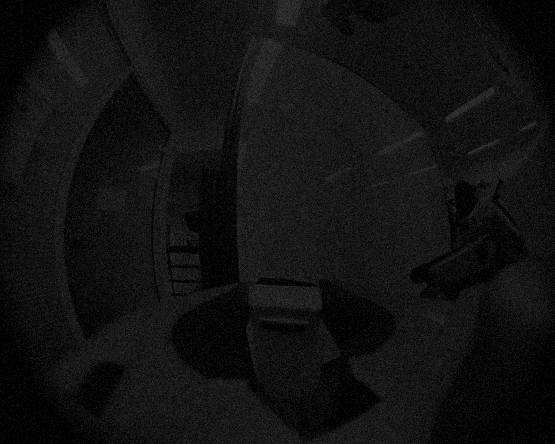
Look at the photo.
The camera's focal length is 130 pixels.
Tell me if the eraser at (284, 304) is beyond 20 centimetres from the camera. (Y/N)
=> N.
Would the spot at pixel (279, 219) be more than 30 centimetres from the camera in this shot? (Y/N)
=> N.
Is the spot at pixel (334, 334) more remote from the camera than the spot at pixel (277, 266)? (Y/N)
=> N.
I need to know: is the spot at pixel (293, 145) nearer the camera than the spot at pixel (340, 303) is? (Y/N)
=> N.
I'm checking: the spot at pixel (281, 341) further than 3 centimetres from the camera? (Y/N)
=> Y.
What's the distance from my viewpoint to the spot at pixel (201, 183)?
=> 12.8 centimetres.
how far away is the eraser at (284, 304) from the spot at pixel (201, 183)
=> 14.1 centimetres.
